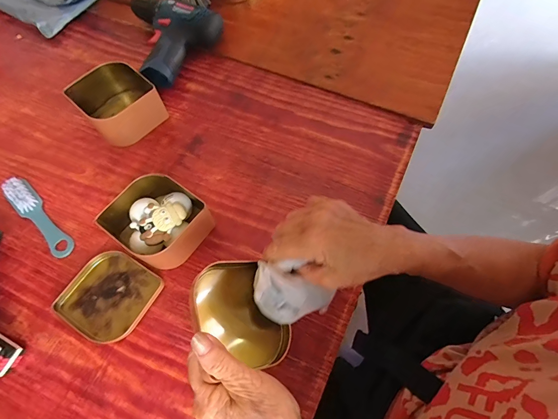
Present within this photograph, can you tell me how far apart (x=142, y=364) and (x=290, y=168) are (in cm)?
31.1

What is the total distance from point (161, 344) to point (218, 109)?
1.132ft

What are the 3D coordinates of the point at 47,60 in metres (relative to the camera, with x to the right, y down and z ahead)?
(-0.401, -0.257, 0.574)

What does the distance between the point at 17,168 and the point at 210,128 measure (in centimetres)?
28.9

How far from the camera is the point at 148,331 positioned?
399mm

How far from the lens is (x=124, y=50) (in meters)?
0.568

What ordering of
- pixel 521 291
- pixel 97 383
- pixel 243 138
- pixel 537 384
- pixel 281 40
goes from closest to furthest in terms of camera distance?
pixel 537 384 → pixel 521 291 → pixel 97 383 → pixel 243 138 → pixel 281 40

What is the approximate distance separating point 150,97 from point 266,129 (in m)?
0.172

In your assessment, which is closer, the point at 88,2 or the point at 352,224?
the point at 352,224

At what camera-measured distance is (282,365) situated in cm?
37.9

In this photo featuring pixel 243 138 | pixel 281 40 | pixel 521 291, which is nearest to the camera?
pixel 521 291

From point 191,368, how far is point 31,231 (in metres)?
0.341

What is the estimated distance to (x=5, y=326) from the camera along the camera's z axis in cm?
40.6

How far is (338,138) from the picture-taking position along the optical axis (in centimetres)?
49.4

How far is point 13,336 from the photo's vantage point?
0.399 metres

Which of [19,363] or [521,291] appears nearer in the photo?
[521,291]

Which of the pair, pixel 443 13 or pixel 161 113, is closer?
pixel 161 113

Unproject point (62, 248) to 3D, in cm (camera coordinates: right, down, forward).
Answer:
(-29.0, 5.1, 44.3)

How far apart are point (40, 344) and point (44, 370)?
0.100ft

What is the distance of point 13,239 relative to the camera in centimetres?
44.8

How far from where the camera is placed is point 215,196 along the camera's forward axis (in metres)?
0.462

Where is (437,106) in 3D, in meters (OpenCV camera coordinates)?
(0.239, -0.156, 0.500)

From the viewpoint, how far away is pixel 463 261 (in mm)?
296
